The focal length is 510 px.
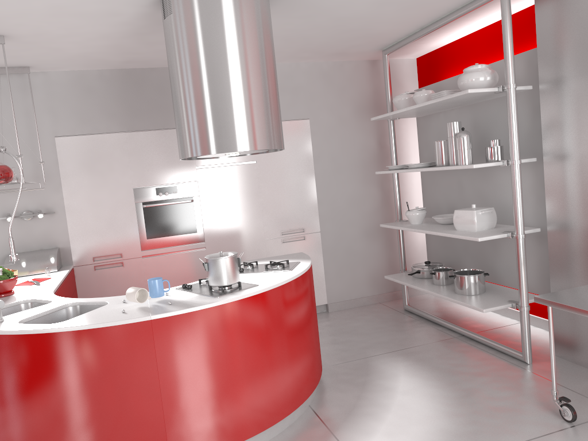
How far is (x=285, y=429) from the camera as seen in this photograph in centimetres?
303

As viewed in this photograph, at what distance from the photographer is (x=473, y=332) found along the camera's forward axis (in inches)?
164

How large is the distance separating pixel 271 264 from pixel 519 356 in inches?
74.6

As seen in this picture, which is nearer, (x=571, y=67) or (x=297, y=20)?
(x=571, y=67)

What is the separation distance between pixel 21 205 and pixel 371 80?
360 cm

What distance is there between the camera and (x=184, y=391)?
8.45ft

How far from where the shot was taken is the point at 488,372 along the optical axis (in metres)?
3.52

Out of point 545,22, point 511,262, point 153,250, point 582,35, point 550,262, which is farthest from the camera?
point 153,250

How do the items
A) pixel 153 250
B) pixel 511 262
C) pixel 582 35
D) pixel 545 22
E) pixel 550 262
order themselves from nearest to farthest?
pixel 582 35 < pixel 545 22 < pixel 550 262 < pixel 511 262 < pixel 153 250

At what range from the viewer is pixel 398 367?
3.76m

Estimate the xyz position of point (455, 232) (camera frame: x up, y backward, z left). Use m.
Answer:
(-0.09, -3.92, -1.24)

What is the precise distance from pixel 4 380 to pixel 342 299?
3503 mm

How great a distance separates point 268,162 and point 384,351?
7.06 feet

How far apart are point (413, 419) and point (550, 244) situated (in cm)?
161

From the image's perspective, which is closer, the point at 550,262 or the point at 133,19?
the point at 133,19

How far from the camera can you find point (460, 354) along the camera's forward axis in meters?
3.89

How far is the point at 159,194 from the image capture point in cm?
478

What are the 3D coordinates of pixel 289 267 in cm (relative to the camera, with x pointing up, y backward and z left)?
(-31, -338, 3)

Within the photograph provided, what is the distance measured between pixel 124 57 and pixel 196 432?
10.1 ft

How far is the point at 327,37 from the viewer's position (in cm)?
428

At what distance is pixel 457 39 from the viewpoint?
191 inches

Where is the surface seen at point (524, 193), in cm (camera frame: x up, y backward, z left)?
(21, -386, -175)

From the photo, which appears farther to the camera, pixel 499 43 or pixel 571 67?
pixel 499 43
